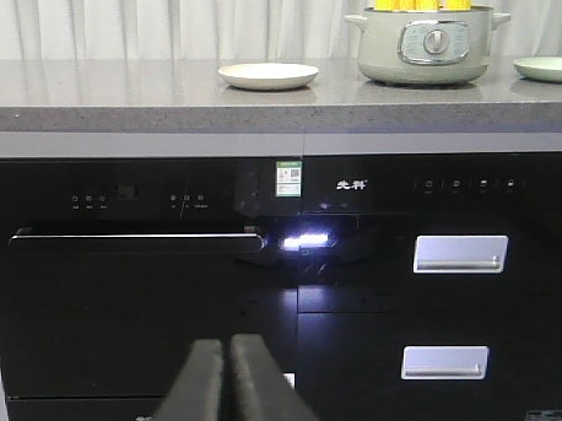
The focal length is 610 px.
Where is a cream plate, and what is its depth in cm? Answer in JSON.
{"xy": [285, 79], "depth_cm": 109.6}
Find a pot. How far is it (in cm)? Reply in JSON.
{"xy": [432, 48], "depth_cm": 105.7}
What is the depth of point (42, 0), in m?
1.54
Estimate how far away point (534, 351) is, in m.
1.19
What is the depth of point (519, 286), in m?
1.13
